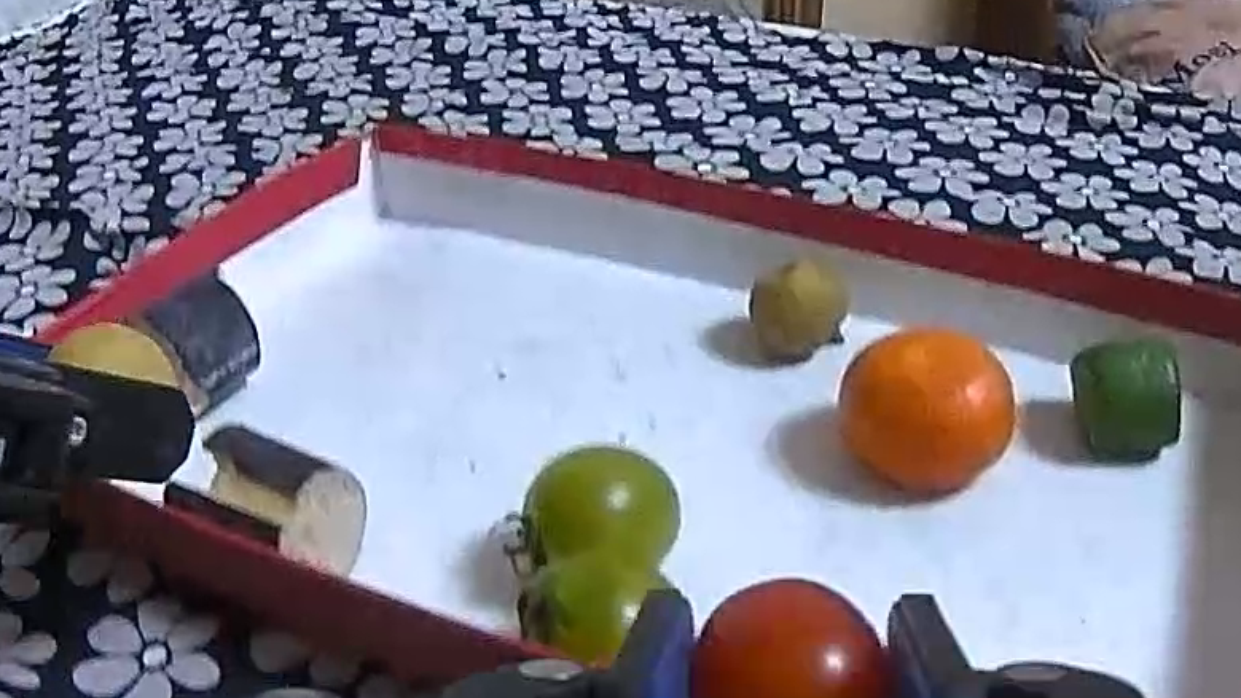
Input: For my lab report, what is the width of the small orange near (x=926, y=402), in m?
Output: Close to 0.043 metres.
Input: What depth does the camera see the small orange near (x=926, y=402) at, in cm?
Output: I'd estimate 28.9 centimetres.
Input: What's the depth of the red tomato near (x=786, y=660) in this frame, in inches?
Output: I'd estimate 5.1 inches.
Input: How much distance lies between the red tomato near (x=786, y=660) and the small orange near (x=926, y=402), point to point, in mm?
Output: I get 163 millimetres.
